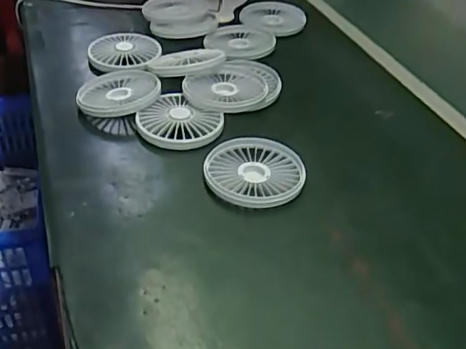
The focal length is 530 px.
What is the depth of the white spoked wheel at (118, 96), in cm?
55.2
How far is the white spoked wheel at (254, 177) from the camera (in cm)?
48.1
